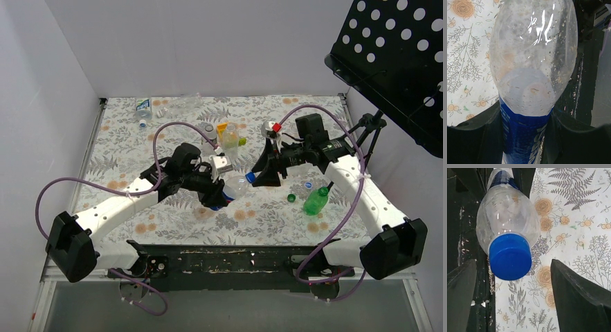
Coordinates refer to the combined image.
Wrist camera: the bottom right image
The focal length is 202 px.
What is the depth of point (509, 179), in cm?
22.7
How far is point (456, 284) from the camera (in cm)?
9.7
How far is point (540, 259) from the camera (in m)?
0.391
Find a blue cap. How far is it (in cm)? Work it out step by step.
Location: (510, 257)
Edges: (507, 233), (512, 280)
Apparent size = √((512 − 507)² + (280 − 233)²) = 47 px
Actual size ≈ 3.3 cm
Distance = focal length × actual size ÷ apparent size = 202 × 3.3 ÷ 47 = 14.2 cm
